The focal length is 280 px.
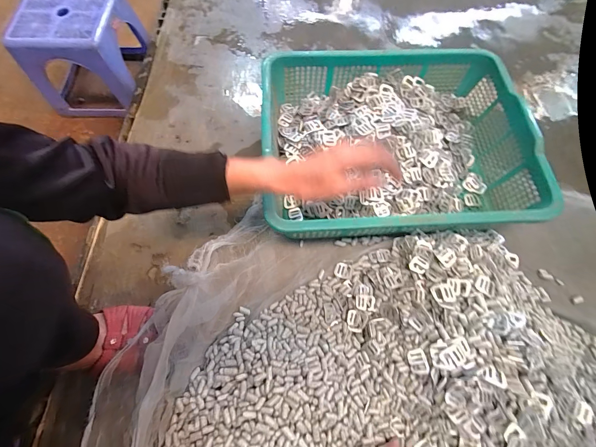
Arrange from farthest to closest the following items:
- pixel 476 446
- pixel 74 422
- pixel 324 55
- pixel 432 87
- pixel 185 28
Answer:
pixel 185 28, pixel 432 87, pixel 324 55, pixel 74 422, pixel 476 446

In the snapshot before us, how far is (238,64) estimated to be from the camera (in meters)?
0.713

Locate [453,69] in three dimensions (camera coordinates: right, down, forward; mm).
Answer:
(338, -334, 616)

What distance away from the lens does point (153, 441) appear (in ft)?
1.322

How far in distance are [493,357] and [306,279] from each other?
0.291 meters

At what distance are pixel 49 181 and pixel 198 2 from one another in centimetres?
83.1

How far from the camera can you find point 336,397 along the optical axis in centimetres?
41.0

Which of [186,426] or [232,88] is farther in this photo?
[232,88]

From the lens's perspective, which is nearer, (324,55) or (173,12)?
(324,55)

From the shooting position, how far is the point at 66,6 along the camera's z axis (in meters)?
0.673

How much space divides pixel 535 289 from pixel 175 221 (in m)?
0.682

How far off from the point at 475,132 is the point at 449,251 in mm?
309

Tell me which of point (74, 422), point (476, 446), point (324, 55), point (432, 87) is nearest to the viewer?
point (476, 446)

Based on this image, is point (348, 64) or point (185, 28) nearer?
point (348, 64)

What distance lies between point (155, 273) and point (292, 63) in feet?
1.582

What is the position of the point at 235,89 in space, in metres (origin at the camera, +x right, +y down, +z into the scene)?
(-0.150, -0.320, 0.681)

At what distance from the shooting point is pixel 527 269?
538 millimetres

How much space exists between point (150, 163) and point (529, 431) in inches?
23.24

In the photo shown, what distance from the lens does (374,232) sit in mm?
535

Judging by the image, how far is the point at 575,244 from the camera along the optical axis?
55.3 centimetres

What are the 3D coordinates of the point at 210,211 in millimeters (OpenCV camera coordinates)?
(-172, -23, 561)

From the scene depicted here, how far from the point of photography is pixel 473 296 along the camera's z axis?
0.434 m

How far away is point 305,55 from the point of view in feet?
1.835
